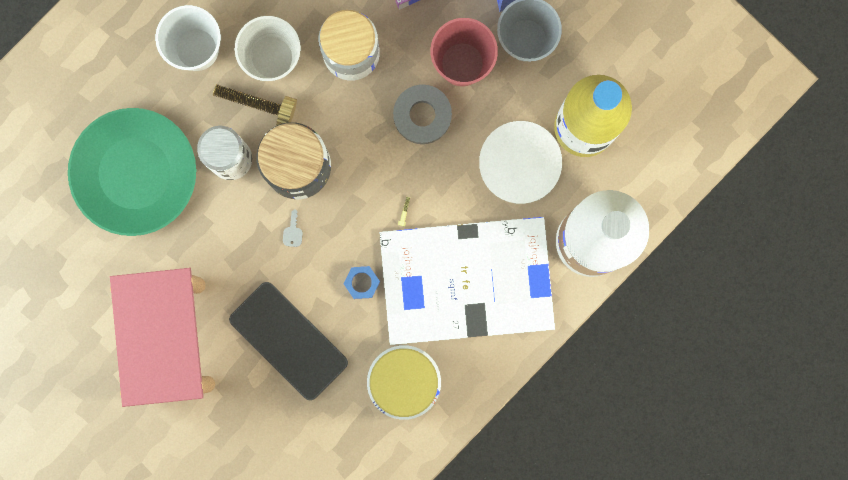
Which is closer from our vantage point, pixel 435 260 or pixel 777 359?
pixel 435 260

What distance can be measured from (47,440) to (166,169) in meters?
0.36

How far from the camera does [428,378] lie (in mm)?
2258

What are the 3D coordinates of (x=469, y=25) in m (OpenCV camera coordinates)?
(0.054, -0.256, 2.308)

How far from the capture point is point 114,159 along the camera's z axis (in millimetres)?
2380

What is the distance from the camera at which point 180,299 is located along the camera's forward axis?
2.24m

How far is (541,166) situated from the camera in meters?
2.38

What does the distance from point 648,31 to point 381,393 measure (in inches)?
22.18

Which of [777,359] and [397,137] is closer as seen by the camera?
[397,137]

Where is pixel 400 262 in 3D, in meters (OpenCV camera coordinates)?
(-0.029, 0.028, 2.365)

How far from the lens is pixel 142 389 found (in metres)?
2.23

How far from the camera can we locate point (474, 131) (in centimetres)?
238.5

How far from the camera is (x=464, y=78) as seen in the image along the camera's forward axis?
2.38 meters

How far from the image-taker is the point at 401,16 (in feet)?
7.85

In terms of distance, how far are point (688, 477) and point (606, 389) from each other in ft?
0.66

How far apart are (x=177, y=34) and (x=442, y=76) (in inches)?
13.44
